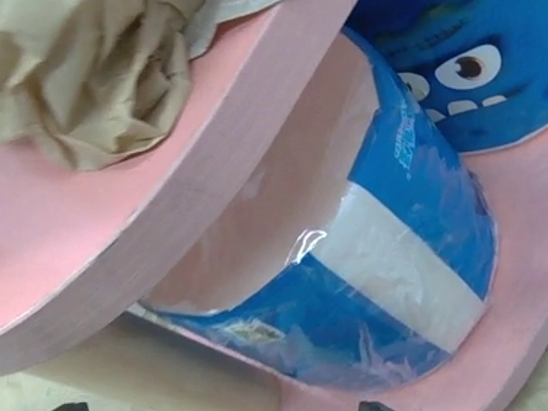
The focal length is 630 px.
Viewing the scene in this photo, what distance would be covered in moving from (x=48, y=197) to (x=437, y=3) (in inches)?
4.93

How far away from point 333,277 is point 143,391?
8.5 cm

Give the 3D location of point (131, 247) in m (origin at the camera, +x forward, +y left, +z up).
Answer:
(0.108, 0.025, -0.007)

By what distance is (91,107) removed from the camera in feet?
0.346

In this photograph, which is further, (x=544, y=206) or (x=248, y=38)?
(x=544, y=206)

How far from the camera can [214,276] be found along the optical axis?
0.574ft

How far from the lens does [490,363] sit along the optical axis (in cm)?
22.7

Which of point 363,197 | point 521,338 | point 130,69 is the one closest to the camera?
point 130,69

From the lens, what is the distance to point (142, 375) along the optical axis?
20.7 centimetres

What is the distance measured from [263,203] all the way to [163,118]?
7.0cm

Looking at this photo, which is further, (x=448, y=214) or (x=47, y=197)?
(x=448, y=214)

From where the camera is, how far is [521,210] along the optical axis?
245 mm

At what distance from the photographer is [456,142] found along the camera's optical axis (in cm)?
25.4

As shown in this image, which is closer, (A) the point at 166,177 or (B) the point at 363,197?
(A) the point at 166,177

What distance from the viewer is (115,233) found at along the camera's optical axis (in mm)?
106

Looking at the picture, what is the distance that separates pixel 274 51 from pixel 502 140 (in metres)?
0.166

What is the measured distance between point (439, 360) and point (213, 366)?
0.272 ft

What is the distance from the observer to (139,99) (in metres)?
0.108

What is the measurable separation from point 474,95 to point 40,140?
0.159m

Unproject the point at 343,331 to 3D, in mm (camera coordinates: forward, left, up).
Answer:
(189, -20, -38)

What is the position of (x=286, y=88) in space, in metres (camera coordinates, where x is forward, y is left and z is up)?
(0.114, -0.002, 0.020)

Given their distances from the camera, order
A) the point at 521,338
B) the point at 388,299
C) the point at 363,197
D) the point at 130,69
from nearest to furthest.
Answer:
the point at 130,69 → the point at 363,197 → the point at 388,299 → the point at 521,338

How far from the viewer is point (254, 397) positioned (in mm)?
251
